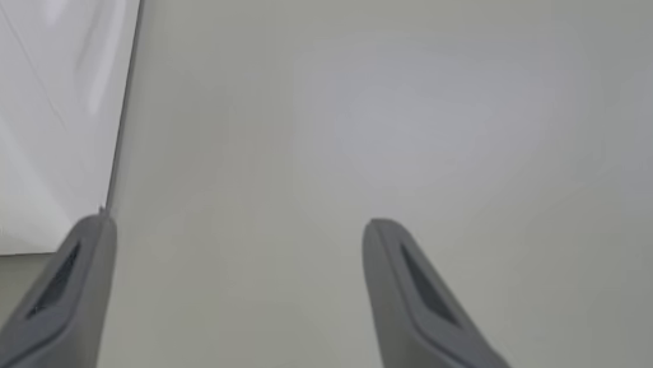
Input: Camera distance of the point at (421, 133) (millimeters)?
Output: 511 mm
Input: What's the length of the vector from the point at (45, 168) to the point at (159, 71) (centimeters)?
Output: 22.2 cm
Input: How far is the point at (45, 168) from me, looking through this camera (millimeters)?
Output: 352 mm
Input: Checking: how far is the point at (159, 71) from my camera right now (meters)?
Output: 0.552 m
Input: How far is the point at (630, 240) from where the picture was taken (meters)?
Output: 0.456 m
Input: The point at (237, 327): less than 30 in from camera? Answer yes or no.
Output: yes
